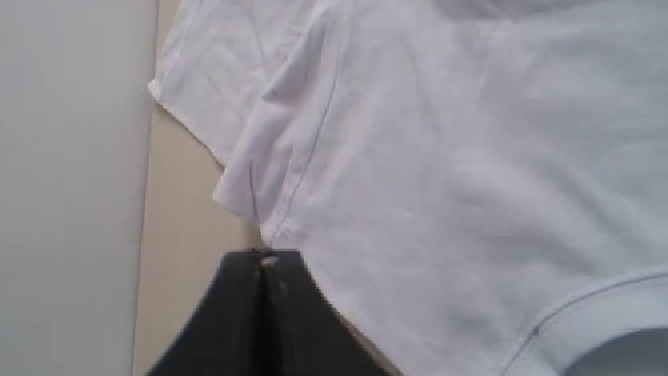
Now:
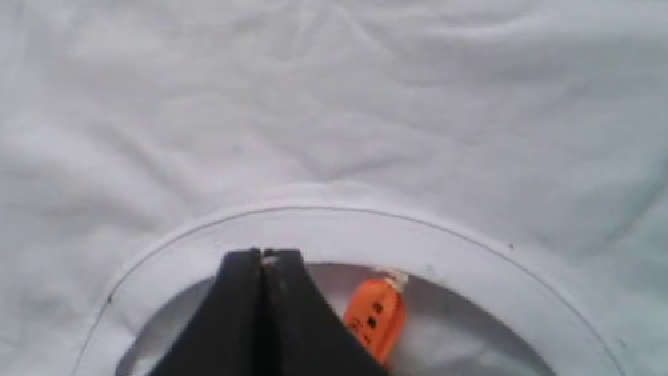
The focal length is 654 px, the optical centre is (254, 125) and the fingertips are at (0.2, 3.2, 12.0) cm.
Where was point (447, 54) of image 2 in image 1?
out of view
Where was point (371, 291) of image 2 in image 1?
out of view
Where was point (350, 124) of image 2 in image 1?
out of view
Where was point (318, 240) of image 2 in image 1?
out of view
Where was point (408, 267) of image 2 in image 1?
out of view
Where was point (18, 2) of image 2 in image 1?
[482, 50]
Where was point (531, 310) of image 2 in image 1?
out of view
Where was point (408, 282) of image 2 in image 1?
out of view
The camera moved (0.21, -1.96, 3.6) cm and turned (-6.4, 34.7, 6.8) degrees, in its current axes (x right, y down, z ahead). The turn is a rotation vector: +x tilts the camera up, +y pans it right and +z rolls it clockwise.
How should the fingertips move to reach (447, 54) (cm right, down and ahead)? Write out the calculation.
Same point in image 1: out of view, so can't triangulate
Depth ≈ 20.5 cm
Right of the camera = (x − centre x) × depth ÷ focal length = (447 − 254) × 20.5 ÷ 654 = 6.0 cm
Down from the camera = (y − centre y) × depth ÷ focal length = (54 − 125) × 20.5 ÷ 654 = -2.2 cm
From the fingertips = (right, down, depth) − fingertips = (6.0, -2.2, 20.5) − (0.2, 3.2, 12.0) = (5.8, -5.4, 8.5) cm
Would the fingertips close on that exact spot? no
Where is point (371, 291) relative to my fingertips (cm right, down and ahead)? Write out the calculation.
Same point in image 1: out of view, so can't triangulate
Depth ≈ 19.8 cm
Right of the camera = (x − centre x) × depth ÷ focal length = (371 − 254) × 19.8 ÷ 654 = 3.5 cm
Down from the camera = (y − centre y) × depth ÷ focal length = (291 − 125) × 19.8 ÷ 654 = 5.0 cm
From the fingertips = (right, down, depth) − fingertips = (3.5, 5.0, 19.8) − (0.2, 3.2, 12.0) = (3.3, 1.8, 7.8) cm
Would the fingertips close on that exact spot? no
